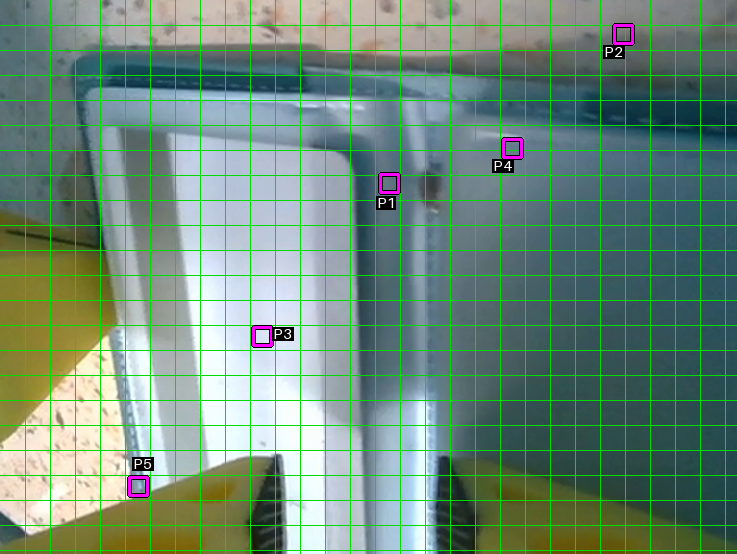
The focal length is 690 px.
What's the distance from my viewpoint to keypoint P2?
75 mm
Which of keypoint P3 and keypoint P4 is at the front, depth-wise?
keypoint P4
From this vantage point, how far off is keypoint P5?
170 mm
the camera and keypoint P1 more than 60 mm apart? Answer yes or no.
yes
